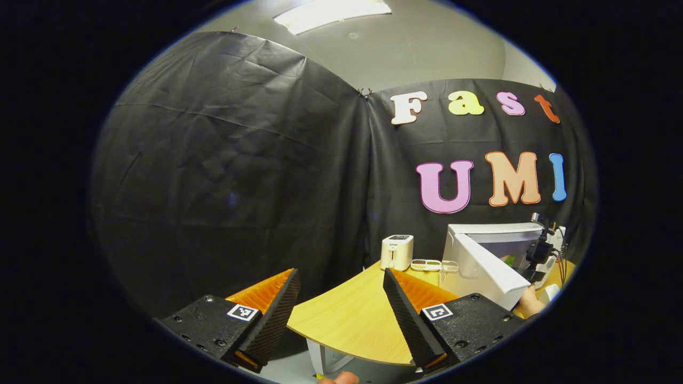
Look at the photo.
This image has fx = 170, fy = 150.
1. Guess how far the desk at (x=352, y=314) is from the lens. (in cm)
approximately 33.6 centimeters
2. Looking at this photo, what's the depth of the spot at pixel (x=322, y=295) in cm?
approximately 44.0 centimeters
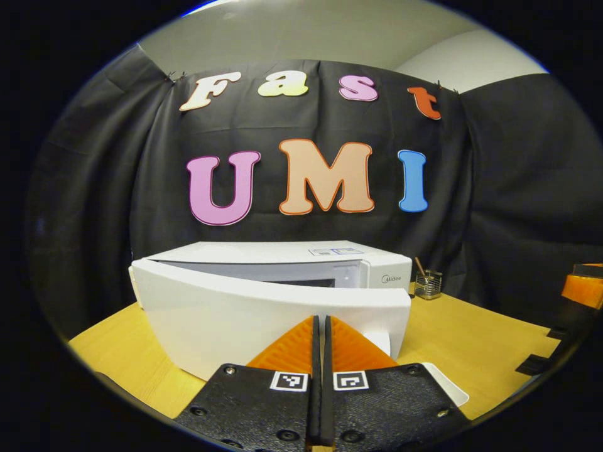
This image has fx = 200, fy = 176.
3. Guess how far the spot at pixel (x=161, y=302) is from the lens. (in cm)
approximately 15.5 centimeters
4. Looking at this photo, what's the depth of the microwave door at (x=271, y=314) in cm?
approximately 14.1 centimeters
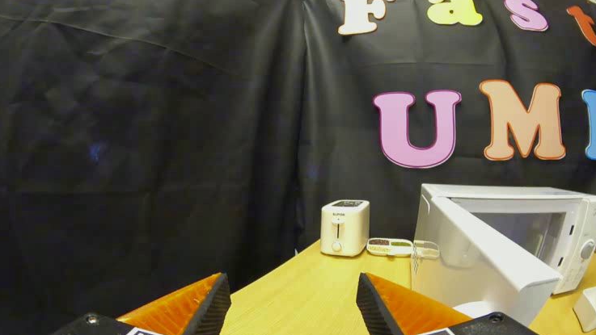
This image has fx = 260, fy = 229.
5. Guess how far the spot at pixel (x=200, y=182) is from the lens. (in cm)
approximately 59.6 centimeters
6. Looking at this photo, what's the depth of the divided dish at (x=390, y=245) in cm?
approximately 76.0 centimeters
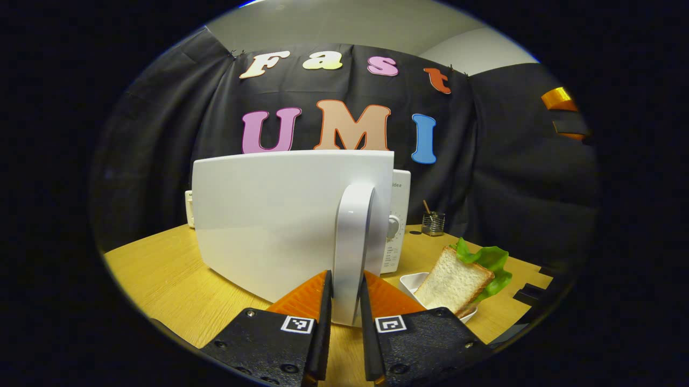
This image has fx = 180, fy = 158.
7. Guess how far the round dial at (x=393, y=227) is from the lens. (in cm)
approximately 29.4 centimeters
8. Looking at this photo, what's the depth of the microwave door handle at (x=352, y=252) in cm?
approximately 10.6 centimeters
